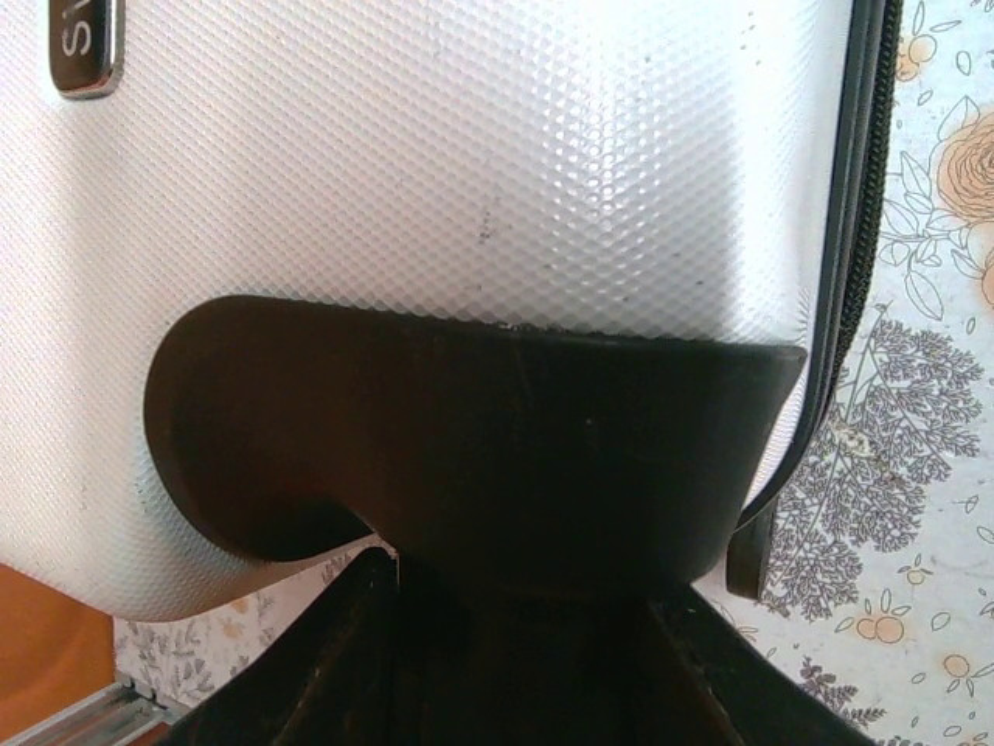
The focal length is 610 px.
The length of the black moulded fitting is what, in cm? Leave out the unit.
8.0
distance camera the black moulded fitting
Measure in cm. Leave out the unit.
6.5
